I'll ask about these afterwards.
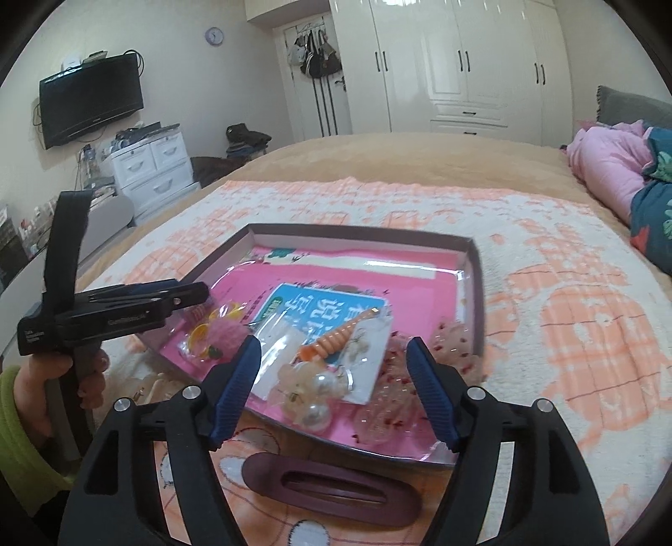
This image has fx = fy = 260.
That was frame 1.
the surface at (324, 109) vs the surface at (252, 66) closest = the surface at (252, 66)
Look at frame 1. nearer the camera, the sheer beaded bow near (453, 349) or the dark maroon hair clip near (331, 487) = the dark maroon hair clip
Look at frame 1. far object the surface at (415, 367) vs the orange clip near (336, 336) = the orange clip near (336, 336)
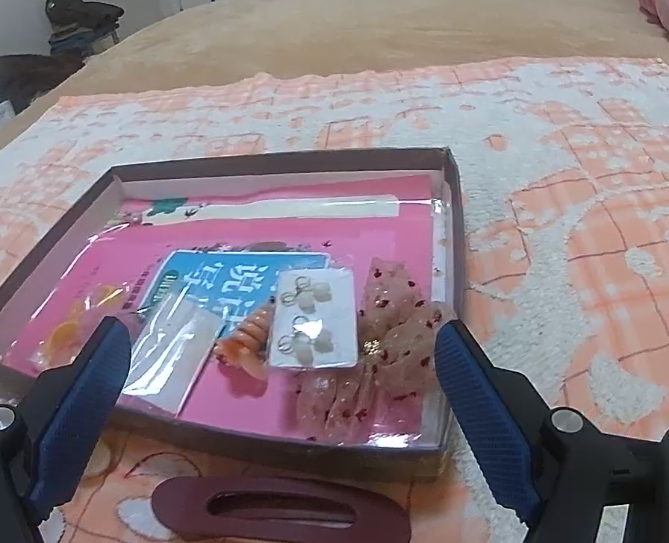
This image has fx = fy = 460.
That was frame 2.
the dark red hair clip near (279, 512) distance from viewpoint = 17.0 centimetres
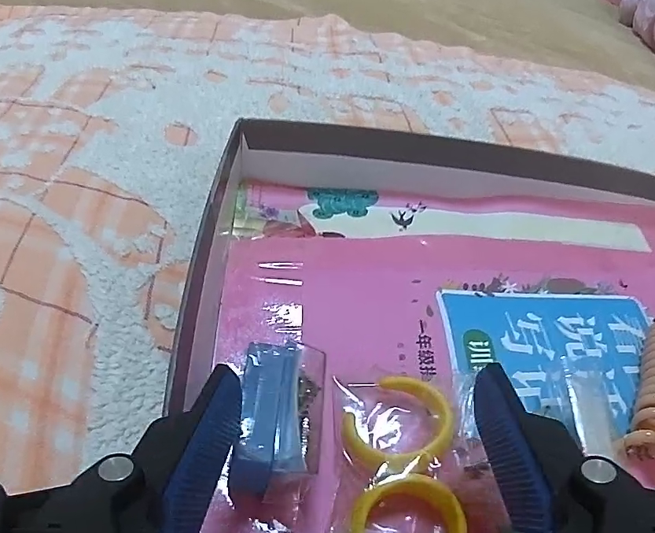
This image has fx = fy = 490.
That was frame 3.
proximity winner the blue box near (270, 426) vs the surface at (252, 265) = the blue box near (270, 426)
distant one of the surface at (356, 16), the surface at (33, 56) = the surface at (356, 16)
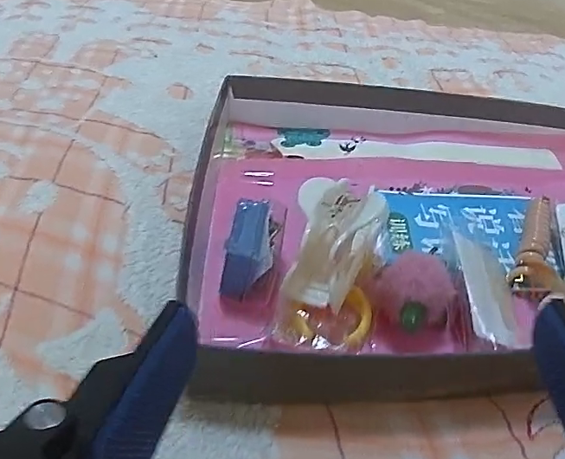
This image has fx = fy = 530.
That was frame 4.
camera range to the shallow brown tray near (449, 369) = 20.0 centimetres
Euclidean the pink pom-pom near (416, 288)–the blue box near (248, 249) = 7.7 centimetres
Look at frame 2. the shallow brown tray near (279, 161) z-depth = 35.0 centimetres
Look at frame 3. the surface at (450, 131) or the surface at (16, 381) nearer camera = the surface at (16, 381)
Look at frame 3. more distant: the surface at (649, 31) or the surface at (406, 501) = the surface at (649, 31)
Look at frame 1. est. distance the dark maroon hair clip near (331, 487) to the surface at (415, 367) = 8.6 centimetres
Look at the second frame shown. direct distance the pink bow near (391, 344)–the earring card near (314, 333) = 3.6 centimetres
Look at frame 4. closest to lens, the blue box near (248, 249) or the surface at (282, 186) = the blue box near (248, 249)
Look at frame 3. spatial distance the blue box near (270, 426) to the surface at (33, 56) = 40.8 centimetres
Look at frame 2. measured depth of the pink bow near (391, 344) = 21.1 centimetres
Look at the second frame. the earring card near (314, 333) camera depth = 21.3 centimetres
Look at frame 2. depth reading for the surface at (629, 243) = 26.3 centimetres
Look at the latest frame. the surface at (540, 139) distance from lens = 38.2 centimetres
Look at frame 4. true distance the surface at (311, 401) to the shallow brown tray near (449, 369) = 5.8 centimetres
